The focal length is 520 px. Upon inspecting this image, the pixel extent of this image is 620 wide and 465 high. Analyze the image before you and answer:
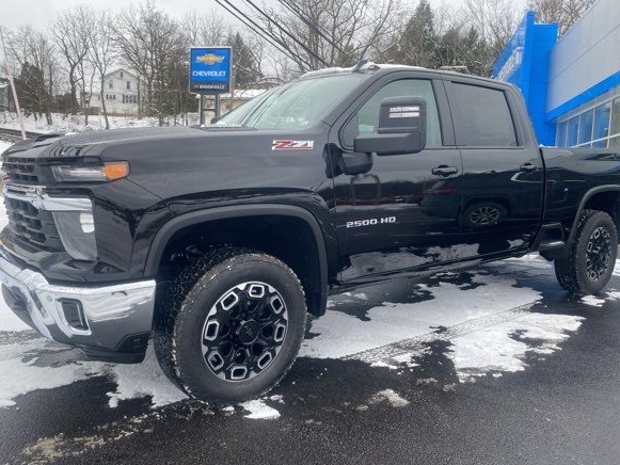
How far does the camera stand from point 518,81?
23.3m

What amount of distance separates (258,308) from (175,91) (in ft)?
154

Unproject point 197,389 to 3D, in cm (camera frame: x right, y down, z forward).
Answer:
(-57, 80, 266)

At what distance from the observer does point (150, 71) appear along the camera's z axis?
49.3 metres

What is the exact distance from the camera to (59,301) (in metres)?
2.42

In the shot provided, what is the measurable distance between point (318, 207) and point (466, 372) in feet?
4.72

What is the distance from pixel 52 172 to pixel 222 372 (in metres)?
1.30

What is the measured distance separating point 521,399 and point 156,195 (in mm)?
2276

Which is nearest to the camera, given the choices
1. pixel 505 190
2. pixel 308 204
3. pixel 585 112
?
pixel 308 204

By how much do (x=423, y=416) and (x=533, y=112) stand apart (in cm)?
2349

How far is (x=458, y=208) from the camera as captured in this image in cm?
365

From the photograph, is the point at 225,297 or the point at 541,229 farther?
the point at 541,229

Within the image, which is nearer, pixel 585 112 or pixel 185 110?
pixel 585 112

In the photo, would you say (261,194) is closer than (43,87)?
Yes

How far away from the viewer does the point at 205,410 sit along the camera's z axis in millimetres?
2789

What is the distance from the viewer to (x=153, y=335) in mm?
2788

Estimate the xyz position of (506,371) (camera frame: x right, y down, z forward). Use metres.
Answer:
(1.26, 0.89, 3.31)

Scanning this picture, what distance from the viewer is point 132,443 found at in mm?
2474

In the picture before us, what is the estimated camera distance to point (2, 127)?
59124mm

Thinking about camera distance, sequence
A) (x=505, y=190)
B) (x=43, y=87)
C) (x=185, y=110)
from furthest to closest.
1. (x=43, y=87)
2. (x=185, y=110)
3. (x=505, y=190)

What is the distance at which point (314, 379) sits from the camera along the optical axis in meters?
3.19

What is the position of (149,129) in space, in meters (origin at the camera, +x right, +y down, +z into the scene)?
(-0.90, -0.58, 2.95)

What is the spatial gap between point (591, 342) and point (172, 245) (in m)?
3.12
